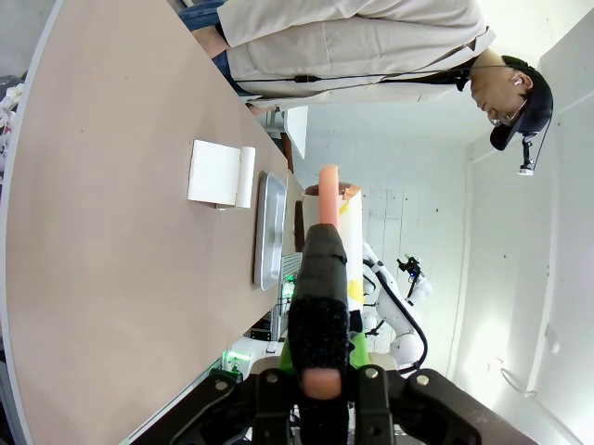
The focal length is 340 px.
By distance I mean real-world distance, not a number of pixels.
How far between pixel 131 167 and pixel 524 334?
290.6 cm

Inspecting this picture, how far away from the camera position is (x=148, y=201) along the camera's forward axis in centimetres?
41.9

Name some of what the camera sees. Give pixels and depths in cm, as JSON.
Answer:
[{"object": "worktop", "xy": [93, 232], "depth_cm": 31.2}, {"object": "stand", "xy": [218, 174], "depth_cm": 55.7}]

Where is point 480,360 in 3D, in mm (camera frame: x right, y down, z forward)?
(1879, 1360, 2916)

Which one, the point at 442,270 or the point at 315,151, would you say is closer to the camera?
the point at 442,270

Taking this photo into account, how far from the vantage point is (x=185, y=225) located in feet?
1.749

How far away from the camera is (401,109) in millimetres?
3082

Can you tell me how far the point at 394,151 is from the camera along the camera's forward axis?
380.4cm

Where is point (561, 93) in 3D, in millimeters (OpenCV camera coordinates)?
(1916, -973, 1749)

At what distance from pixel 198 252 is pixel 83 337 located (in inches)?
12.21

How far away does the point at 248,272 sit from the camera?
0.920m

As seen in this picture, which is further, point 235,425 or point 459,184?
point 459,184

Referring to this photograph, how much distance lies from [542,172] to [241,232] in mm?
2463

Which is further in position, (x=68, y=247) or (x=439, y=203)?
(x=439, y=203)

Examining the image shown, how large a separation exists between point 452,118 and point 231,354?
3.005 m

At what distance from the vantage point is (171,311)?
49.7 cm

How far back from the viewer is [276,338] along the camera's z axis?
95.28 inches

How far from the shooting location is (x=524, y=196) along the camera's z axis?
2.391m
